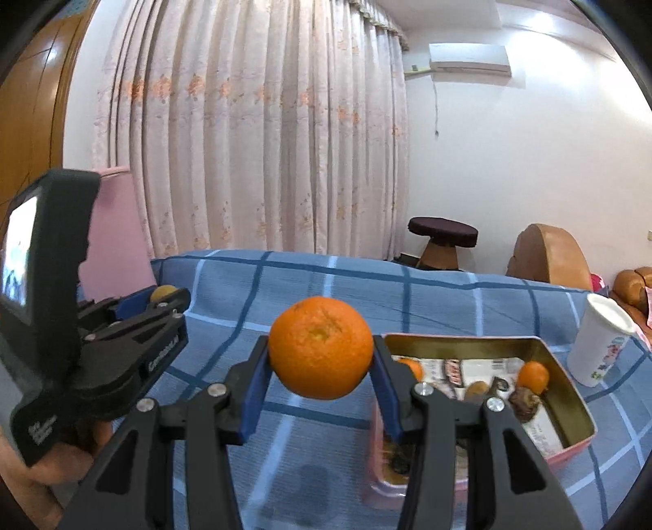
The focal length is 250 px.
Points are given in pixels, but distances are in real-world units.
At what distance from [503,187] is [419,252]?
1154 mm

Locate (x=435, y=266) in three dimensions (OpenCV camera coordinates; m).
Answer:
(0.975, -0.110, 1.927)

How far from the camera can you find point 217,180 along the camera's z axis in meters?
1.00

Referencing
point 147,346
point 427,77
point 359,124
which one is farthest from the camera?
point 427,77

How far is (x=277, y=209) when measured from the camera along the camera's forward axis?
130.0 centimetres

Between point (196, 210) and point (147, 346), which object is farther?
point (196, 210)

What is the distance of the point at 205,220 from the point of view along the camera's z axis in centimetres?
99.1

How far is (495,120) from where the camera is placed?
4.918 feet

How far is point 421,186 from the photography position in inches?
89.59

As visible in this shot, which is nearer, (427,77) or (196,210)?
(196,210)

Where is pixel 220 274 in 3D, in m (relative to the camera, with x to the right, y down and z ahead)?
(-0.149, -0.007, 0.362)

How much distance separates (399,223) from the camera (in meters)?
2.40

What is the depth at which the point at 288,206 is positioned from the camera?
1367 mm

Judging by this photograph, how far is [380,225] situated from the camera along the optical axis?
2.14 metres

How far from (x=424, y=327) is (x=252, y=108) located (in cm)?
120.7

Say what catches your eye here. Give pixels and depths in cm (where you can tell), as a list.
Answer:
- pink tin (569, 379)
- brown fruit (526, 404)
- white cup (599, 343)
- stool (442, 239): 180.3 cm

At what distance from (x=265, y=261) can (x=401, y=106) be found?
7.725 ft

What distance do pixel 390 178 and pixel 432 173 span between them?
20.70 inches
